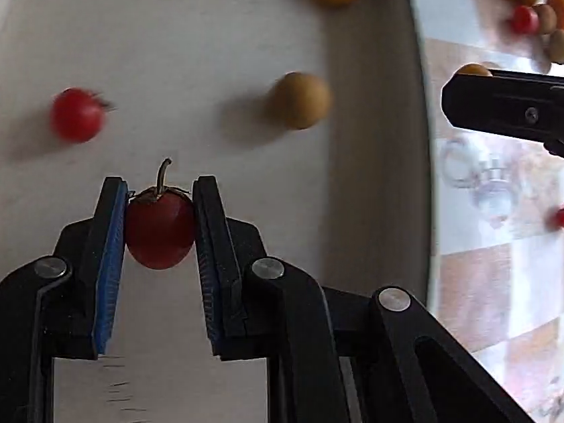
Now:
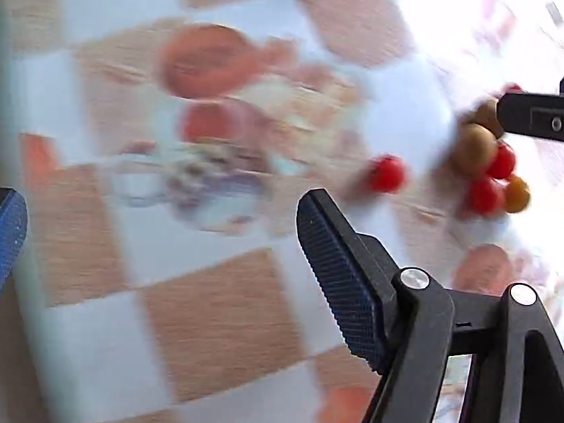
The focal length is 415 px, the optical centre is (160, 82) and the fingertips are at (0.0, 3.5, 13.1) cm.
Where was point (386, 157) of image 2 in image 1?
out of view
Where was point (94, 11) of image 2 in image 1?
[433, 16]
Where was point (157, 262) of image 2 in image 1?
[458, 236]
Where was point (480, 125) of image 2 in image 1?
out of view
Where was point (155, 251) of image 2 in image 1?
[461, 227]
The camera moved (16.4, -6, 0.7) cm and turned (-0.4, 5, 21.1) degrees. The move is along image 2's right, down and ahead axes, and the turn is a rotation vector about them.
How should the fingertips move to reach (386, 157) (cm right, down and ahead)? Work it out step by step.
Match in image 1: out of view, so can't triangulate
Depth by eye: about 17.9 cm
Right of the camera: about 11.0 cm
Down from the camera: about 3.7 cm
Offset = (right, down, depth) - fingertips = (11.0, 3.7, 17.9) - (0.0, 3.5, 13.1) = (11.0, 0.2, 4.8) cm
Is that point where the fingertips would close? no
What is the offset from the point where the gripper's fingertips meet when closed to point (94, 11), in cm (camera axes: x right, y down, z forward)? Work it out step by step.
Match in image 1: (433, 16)
Lens distortion: too large to triangulate
Depth by eye: about 22.7 cm
Right of the camera = (x - centre x) * depth / focal length = (94 - 160) * 22.7 / 415 = -3.6 cm
Down from the camera = (y - centre y) * depth / focal length = (11 - 82) * 22.7 / 415 = -3.9 cm
Offset = (right, down, depth) - fingertips = (-3.6, -3.9, 22.7) - (0.0, 3.5, 13.1) = (-3.6, -7.4, 9.6) cm
Is that point where the fingertips would close? no
